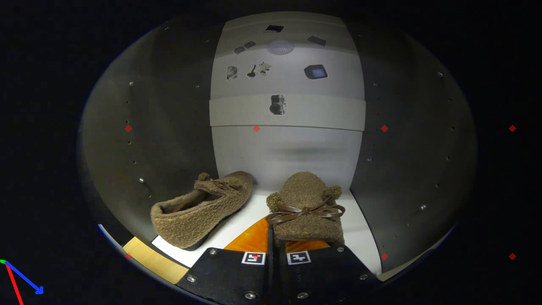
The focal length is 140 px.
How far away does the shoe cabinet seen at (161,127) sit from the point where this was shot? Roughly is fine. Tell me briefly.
Close to 16 cm.
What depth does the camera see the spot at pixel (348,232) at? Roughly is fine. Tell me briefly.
Depth: 17 cm.
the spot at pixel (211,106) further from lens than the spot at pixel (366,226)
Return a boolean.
True
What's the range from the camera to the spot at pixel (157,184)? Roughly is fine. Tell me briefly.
About 15 cm.
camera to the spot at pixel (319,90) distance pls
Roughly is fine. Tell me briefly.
Looks like 23 cm.
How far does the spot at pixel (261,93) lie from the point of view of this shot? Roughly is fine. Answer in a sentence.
I'd say 25 cm.
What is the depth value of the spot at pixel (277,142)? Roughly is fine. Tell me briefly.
Estimated at 28 cm.
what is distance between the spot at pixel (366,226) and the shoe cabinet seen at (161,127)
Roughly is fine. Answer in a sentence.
The distance is about 38 cm.
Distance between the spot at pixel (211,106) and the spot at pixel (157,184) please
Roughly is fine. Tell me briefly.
22 cm
